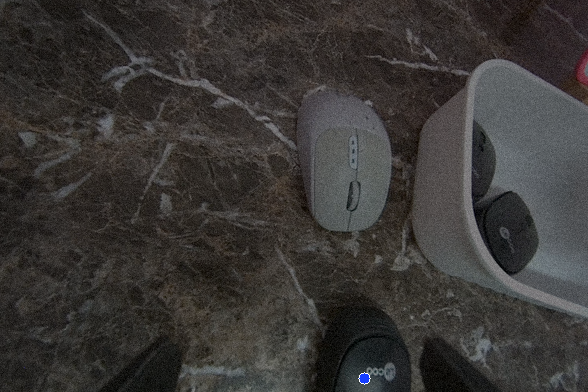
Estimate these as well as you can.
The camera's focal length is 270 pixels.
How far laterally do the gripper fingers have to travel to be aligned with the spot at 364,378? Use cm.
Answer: 3.8 centimetres right.
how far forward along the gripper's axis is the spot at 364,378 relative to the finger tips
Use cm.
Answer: 3.2 centimetres.
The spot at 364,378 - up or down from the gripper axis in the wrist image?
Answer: Down.
